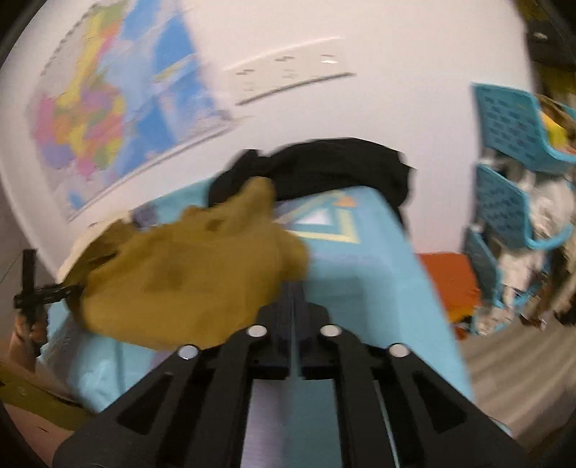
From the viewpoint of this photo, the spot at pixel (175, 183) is 51.5 cm away.
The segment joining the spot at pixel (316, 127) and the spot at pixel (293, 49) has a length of 17.9 cm.
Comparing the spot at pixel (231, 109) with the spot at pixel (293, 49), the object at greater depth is the spot at pixel (231, 109).
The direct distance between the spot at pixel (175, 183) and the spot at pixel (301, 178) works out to 36.2 cm.
